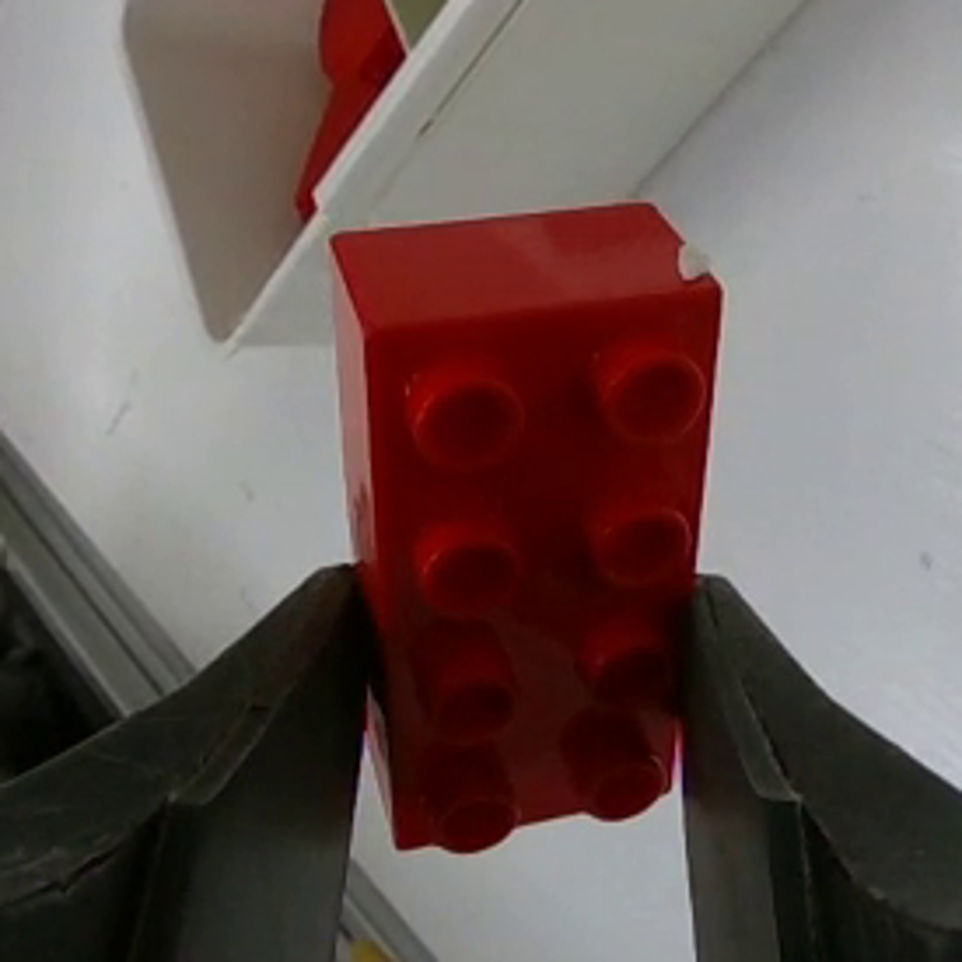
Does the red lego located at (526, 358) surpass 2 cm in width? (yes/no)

Yes

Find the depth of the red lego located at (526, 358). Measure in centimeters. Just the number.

11.6

